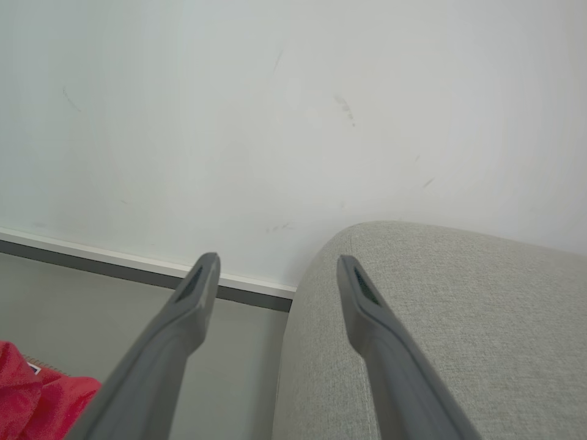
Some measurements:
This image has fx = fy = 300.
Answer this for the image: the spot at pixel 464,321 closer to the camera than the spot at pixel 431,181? yes
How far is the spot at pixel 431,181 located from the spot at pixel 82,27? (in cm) 56.0
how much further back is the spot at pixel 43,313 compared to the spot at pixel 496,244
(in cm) 18.6
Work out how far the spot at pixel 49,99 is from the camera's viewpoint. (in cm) 46.2
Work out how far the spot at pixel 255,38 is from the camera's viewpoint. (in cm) 40.8
